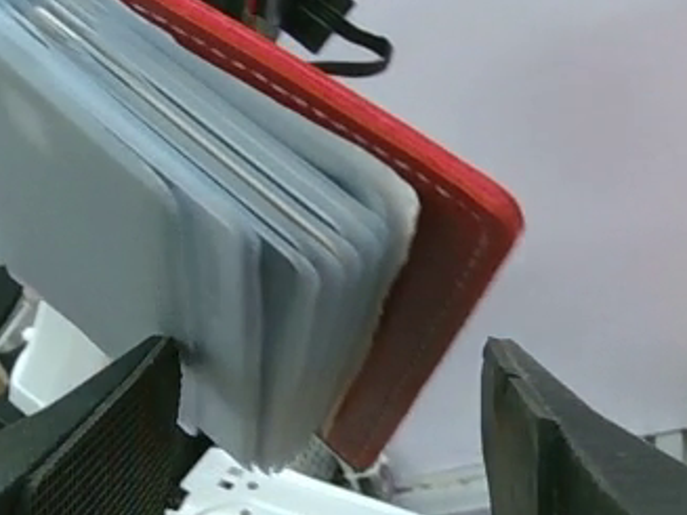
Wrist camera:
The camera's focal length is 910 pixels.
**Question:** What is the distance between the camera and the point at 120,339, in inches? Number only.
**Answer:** 6.4

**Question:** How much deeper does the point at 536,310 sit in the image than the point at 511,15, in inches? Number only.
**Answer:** 3.9

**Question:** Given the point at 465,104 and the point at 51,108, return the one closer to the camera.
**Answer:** point at 51,108

